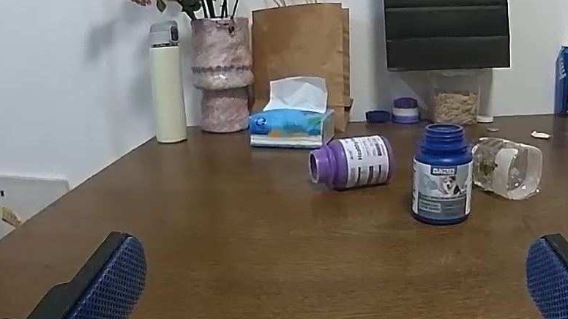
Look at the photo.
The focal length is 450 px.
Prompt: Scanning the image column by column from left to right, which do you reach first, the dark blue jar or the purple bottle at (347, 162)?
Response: The purple bottle

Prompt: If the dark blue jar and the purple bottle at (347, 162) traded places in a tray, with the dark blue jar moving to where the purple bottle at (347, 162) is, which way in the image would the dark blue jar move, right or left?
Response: Left

